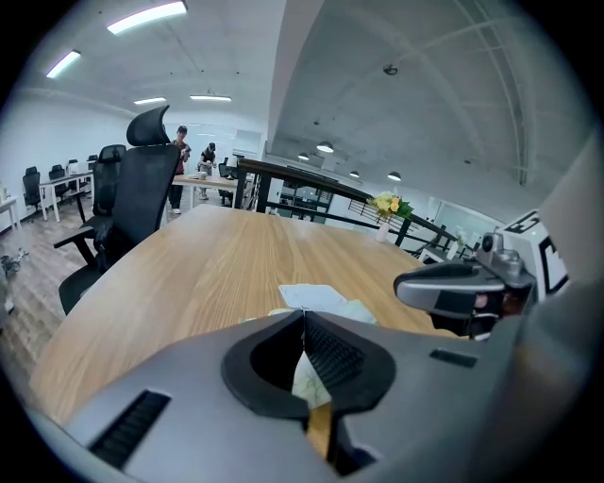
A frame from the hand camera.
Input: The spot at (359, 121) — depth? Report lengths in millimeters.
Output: Its depth is about 3270 millimeters.
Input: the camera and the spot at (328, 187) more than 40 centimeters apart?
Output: Yes
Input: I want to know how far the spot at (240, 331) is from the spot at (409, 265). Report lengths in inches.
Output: Straight line: 29.9 inches.
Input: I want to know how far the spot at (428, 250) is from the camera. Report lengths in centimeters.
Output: Approximately 128.1 centimeters.
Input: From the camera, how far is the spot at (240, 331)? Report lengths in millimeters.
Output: Roughly 67 millimeters from the viewpoint.
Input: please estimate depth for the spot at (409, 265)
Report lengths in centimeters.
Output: Estimated at 58.8 centimeters.
